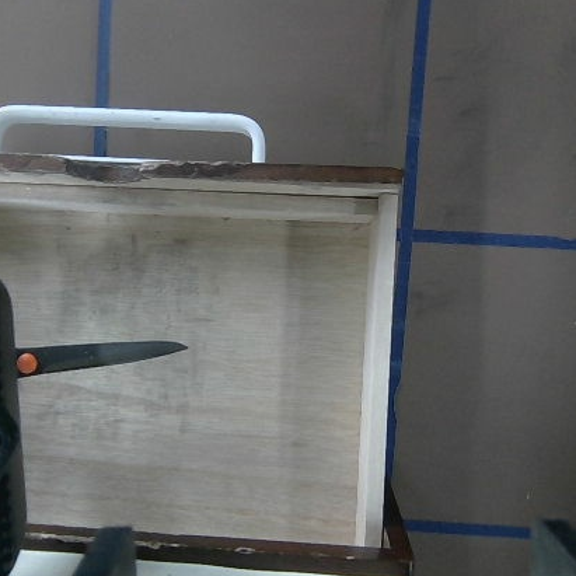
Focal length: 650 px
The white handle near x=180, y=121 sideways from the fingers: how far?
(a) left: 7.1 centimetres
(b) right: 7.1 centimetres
a
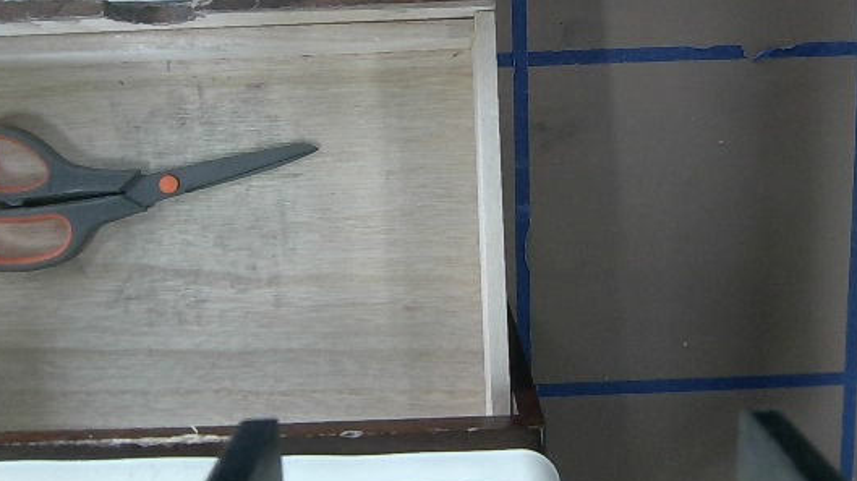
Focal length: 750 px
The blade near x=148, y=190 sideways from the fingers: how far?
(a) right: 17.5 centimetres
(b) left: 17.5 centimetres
b
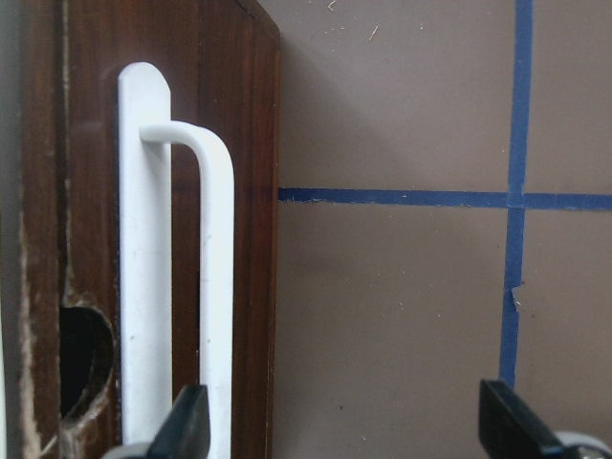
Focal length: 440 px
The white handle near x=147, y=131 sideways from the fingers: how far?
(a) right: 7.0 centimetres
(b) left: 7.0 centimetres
b
